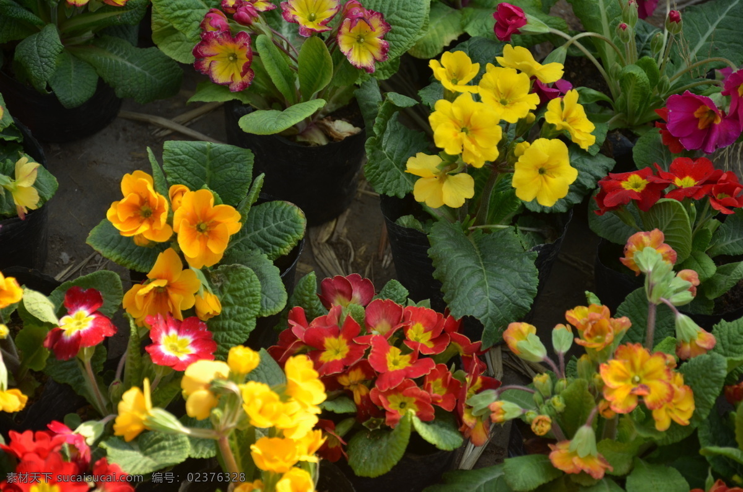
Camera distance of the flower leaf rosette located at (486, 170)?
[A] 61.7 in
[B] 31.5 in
B

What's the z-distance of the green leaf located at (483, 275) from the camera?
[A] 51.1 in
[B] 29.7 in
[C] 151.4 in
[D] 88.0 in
B

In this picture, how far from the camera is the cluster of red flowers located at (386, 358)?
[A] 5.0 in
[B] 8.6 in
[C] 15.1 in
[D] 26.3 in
D

